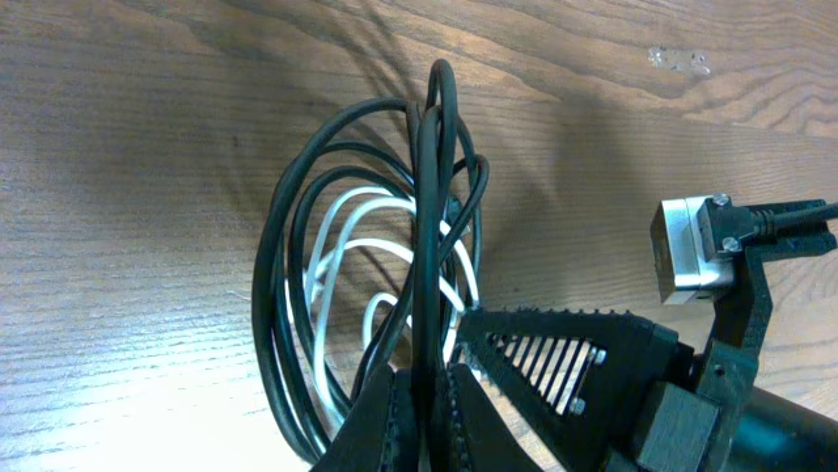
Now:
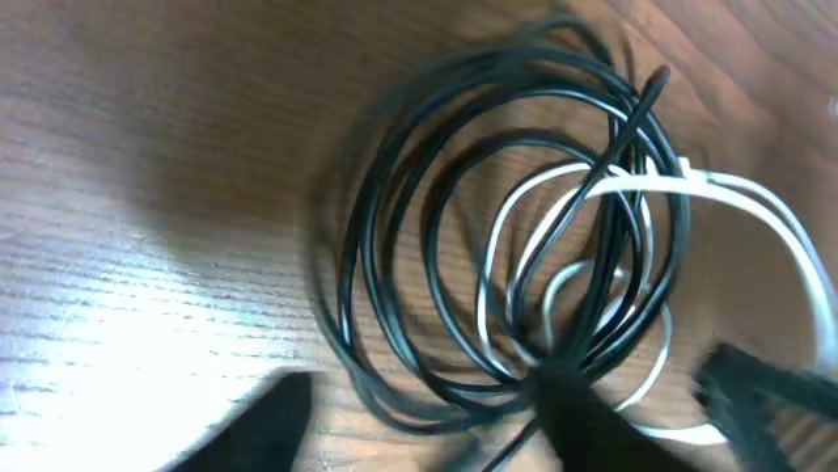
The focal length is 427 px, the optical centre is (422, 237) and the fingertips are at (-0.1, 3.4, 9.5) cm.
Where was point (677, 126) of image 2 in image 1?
[517, 113]
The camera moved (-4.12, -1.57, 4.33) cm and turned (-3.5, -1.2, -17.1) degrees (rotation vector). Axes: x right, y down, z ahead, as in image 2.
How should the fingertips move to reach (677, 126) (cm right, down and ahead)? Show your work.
Match in image 1: (517, 113)
Lens distortion: small
Without the rotation = (517, 113) rotated by (3.5, 1.2, 17.1) degrees = (565, 120)
Disparity in x = 565 − 677 = -112 px
Pixels from centre = 565 − 422 = 143 px
Depth = (focal length × move right − pixels from centre × move ahead) ÷ disparity = (427 × (-4.12) − 143 × 4.33) ÷ (-112) = (-1759.24 − 619.19) ÷ (-112) = -2378.43 ÷ (-112) = 21.2 cm
Right of the camera ≈ 12.8 cm
Down from the camera ≈ -5.6 cm
From the fingertips = (right, down, depth) − fingertips = (12.8, -5.6, 21.2) − (-0.1, 3.4, 9.5) = (12.9, -9.0, 11.7) cm
Is that point where the fingertips would close? no
